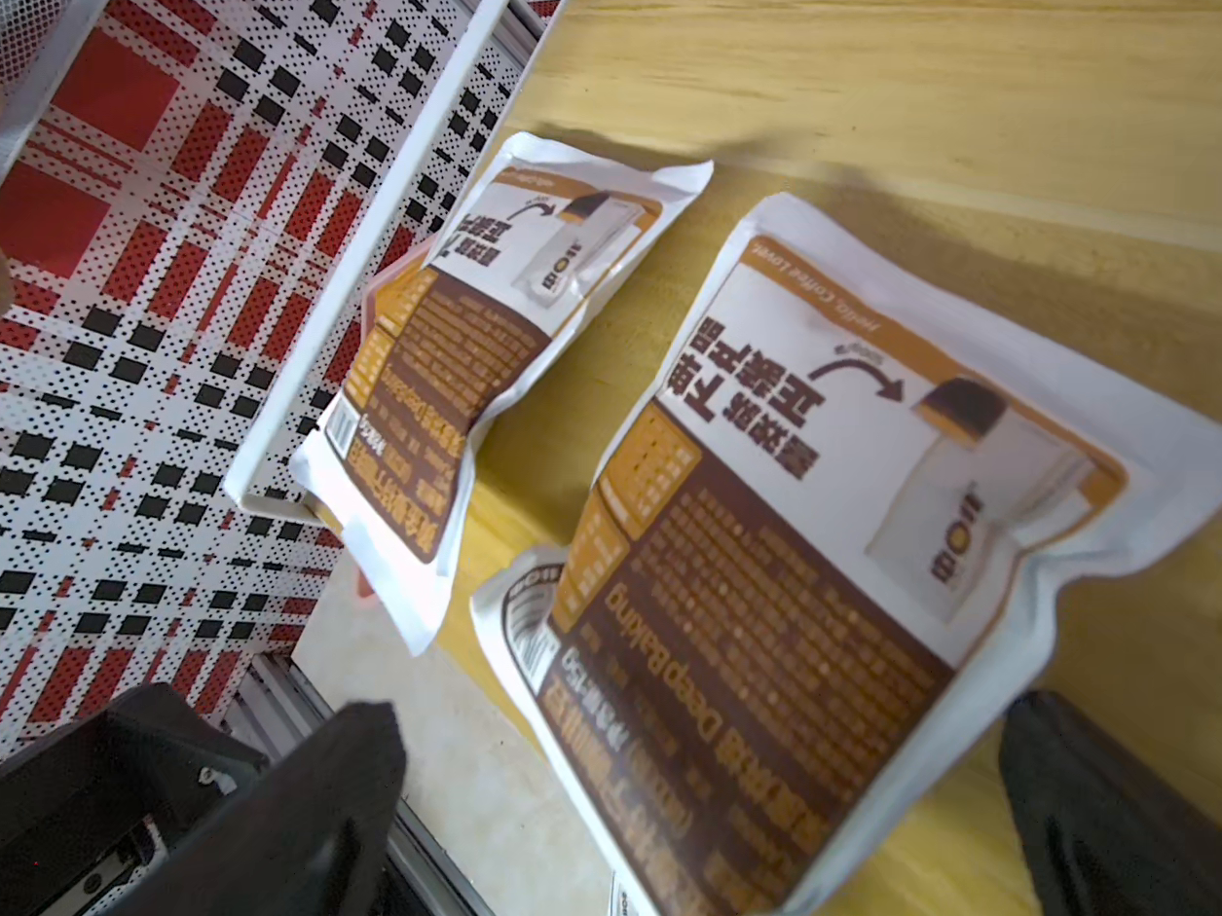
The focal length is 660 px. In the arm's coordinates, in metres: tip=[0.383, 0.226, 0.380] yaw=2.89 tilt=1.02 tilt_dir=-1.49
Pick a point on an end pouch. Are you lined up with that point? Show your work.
End pouch: at (459, 348)
Where the gripper would land if it went straight down: (711, 749)
Gap right in the picture: about -0.065 m
Gap up in the picture: about 0.079 m
Picture right, in the arm's axes = (cos(yaw), sin(yaw)) = (cos(2.89), sin(2.89)) = (-0.969, 0.249)
Picture up, in the arm's axes = (-sin(yaw), cos(yaw)) = (-0.249, -0.969)
Move = gap right * picture right + gap up * picture up = -0.065 * (-0.969, 0.249) + 0.079 * (-0.249, -0.969) = (0.043, -0.093) m
Target = tip + move = (0.383, 0.226) + (0.043, -0.093) = (0.426, 0.133) m
Length of the move = sqrt(0.043^2 + (-0.093)^2) = 0.102 m
Lined up (within 0.02 m)? 0.102 >= 0.02, so no
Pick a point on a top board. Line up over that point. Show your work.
Top board: at (1168, 105)
Where the gripper would land if it went straight down: (711, 749)
Gap right in the picture: about 0.087 m
Gap up in the picture: about 0.100 m
Picture right, in the arm's axes = (cos(yaw), sin(yaw)) = (cos(2.89), sin(2.89)) = (-0.969, 0.249)
Picture up, in the arm's axes = (-sin(yaw), cos(yaw)) = (-0.249, -0.969)
Move = gap right * picture right + gap up * picture up = 0.087 * (-0.969, 0.249) + 0.100 * (-0.249, -0.969) = (-0.109, -0.075) m
Target = tip + move = (0.383, 0.226) + (-0.109, -0.075) = (0.274, 0.151) m
Length of the move = sqrt((-0.109)^2 + (-0.075)^2) = 0.132 m
Lined up before moving (within 0.02 m)? 0.132 >= 0.02, so no
